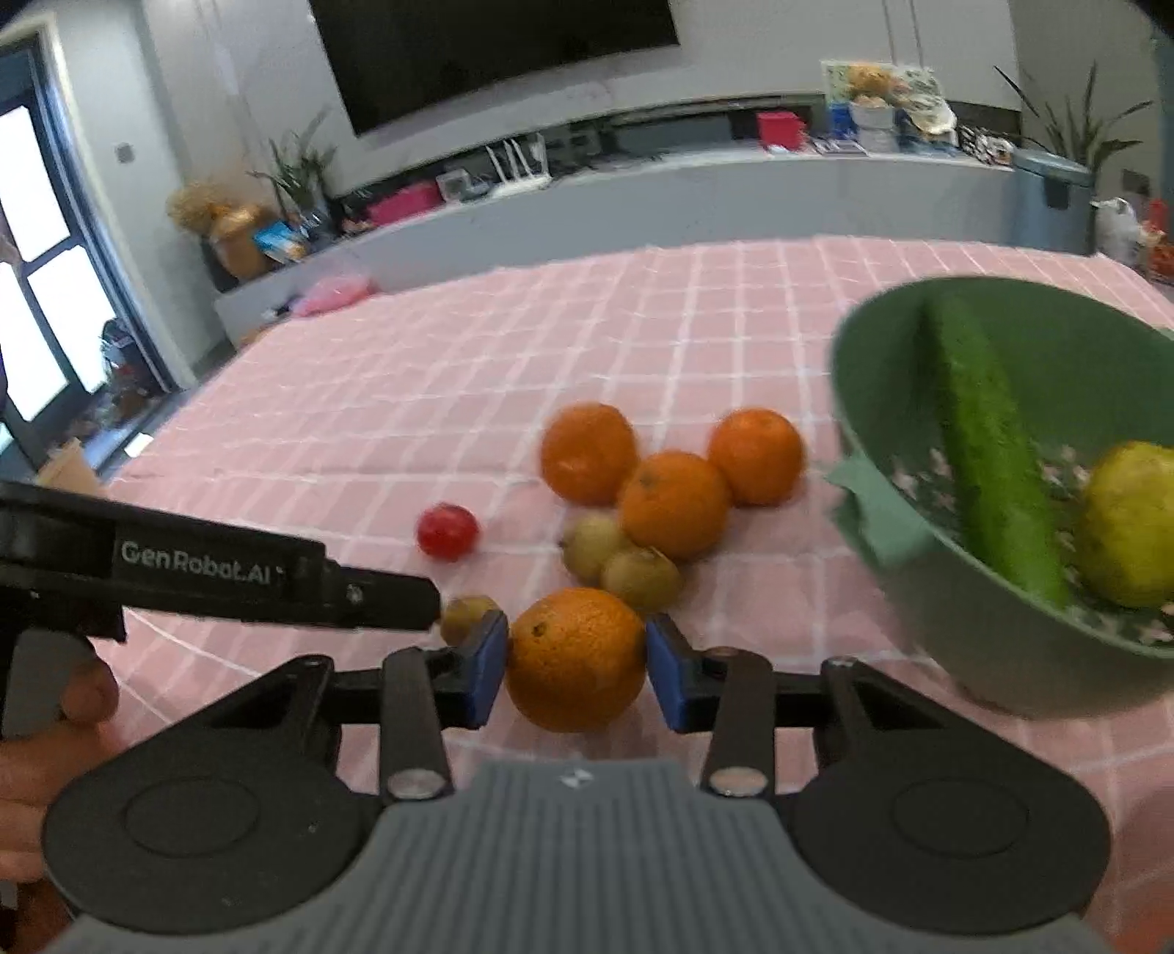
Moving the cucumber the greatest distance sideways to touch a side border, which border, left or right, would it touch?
left
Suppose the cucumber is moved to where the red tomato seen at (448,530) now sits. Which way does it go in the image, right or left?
left
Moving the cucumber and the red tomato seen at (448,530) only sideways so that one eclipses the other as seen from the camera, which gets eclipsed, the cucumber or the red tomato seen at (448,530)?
the red tomato
